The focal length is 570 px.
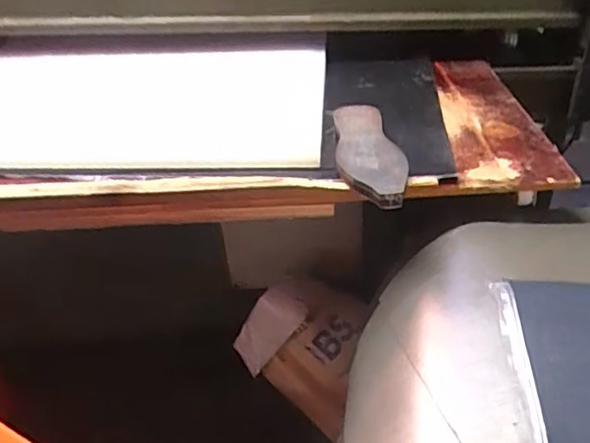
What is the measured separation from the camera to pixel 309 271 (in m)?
1.659

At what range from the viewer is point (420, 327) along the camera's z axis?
0.746m

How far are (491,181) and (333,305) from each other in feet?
2.166

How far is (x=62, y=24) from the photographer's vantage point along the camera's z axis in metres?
1.237

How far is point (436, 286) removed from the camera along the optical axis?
79.1 cm

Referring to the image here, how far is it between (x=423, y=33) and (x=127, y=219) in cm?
76.8

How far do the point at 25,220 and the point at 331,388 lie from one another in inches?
31.39

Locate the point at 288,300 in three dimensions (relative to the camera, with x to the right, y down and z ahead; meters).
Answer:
(-0.012, 0.193, 1.381)

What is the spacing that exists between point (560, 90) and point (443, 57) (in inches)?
11.74

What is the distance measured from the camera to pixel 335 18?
49.99 inches

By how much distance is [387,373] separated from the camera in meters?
0.732

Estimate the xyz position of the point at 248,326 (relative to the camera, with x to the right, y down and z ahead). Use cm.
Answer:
(-11.2, 26.4, 144.5)

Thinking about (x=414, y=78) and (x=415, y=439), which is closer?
(x=415, y=439)

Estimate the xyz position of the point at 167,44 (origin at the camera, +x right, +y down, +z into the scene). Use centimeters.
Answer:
(-26.3, -37.3, 125.9)

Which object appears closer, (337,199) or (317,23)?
(337,199)

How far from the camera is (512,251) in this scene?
0.780 metres

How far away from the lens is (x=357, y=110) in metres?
1.024

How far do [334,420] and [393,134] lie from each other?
2.439ft

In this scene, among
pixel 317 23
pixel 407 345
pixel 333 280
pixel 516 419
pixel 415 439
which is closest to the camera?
pixel 516 419

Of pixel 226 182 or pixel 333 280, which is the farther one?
pixel 333 280

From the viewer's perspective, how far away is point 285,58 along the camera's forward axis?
131.9 cm

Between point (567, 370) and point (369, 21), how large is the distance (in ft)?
3.032

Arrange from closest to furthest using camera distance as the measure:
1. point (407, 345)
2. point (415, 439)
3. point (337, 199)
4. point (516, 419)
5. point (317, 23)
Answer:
point (516, 419), point (415, 439), point (407, 345), point (337, 199), point (317, 23)
